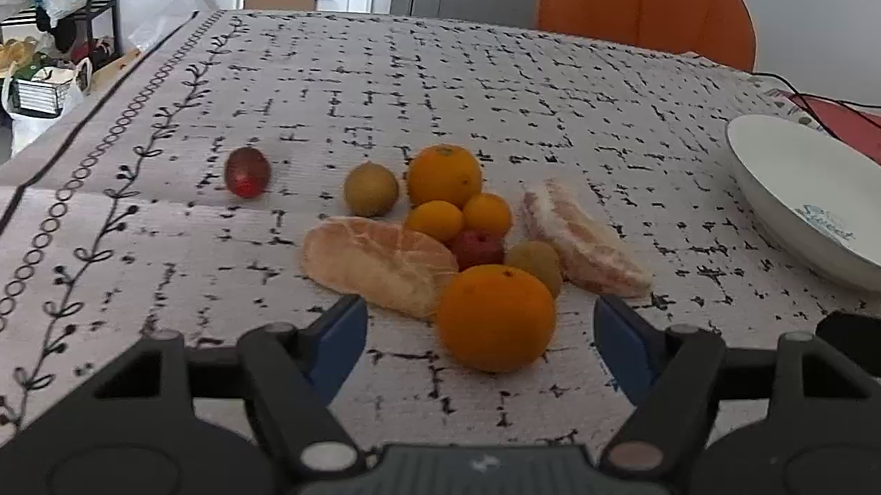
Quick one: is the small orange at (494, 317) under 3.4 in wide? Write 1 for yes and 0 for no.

1

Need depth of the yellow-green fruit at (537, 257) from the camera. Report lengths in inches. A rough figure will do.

Roughly 9 in

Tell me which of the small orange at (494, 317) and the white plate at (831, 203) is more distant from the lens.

The white plate

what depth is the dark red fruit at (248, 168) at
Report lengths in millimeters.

Roughly 234 mm

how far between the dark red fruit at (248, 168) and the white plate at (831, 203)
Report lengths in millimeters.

Roughly 407 mm

